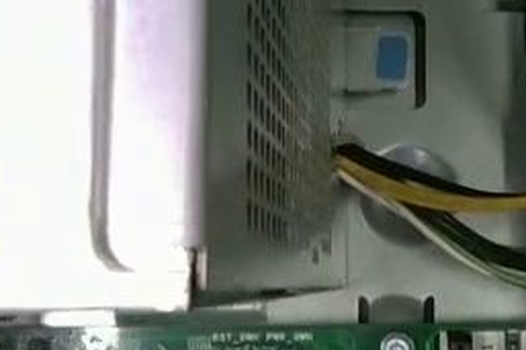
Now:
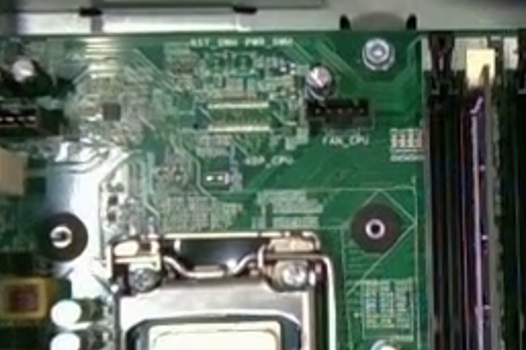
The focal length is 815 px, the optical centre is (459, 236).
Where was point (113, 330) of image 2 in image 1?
out of view
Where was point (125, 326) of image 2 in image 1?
out of view
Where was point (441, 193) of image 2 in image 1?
out of view
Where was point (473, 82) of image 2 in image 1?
out of view
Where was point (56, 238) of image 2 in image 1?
out of view
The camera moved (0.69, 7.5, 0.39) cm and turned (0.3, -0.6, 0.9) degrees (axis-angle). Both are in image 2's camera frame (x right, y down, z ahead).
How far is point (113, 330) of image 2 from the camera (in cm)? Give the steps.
Match in image 1: out of view, so can't triangulate
Depth ≈ 19.2 cm
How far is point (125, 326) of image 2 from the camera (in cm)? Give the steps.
Match in image 1: out of view, so can't triangulate
Depth ≈ 18.9 cm
